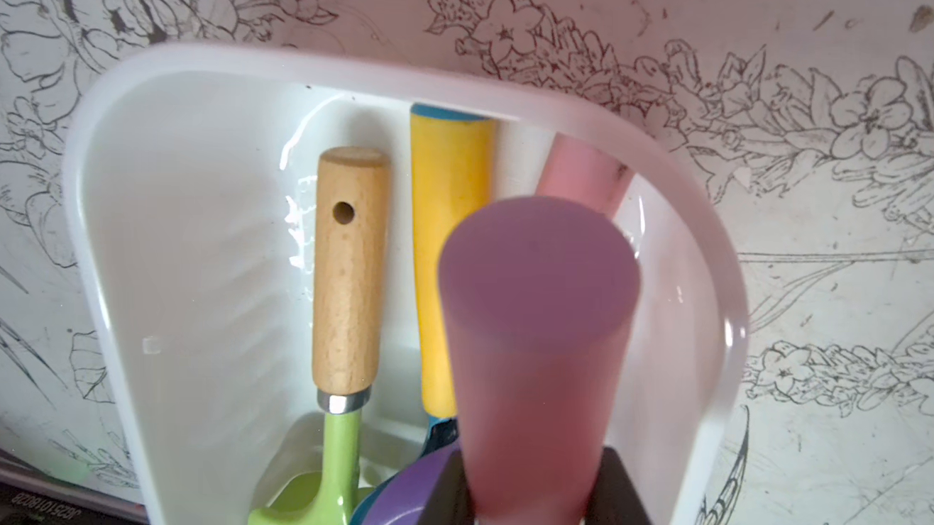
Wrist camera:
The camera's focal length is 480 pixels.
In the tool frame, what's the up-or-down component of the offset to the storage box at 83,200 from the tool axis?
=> up by 3.6 cm
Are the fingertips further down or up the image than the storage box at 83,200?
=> down
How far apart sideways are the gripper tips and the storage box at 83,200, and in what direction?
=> left by 11.0 cm
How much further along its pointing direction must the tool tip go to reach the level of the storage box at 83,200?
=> 4.1 cm
